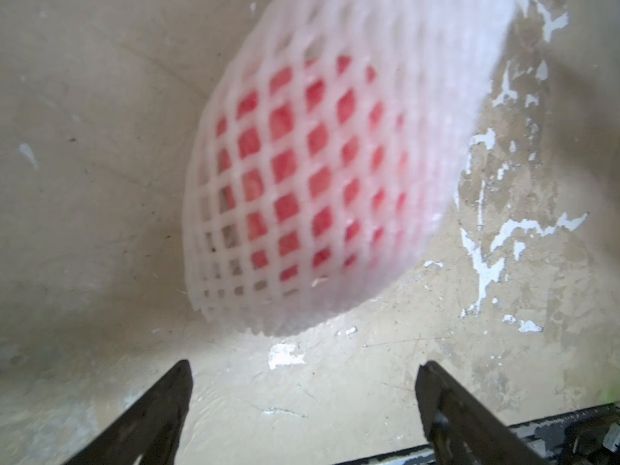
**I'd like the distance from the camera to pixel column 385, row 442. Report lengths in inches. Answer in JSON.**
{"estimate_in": 7.3}

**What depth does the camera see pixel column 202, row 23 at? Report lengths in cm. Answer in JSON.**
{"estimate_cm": 10.7}

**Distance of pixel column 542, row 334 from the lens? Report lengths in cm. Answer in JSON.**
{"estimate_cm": 25.2}

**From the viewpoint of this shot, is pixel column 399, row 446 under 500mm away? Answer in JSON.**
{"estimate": true}

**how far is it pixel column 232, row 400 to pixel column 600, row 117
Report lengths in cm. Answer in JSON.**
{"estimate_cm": 36.9}

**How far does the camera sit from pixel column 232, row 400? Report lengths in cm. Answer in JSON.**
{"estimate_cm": 13.5}

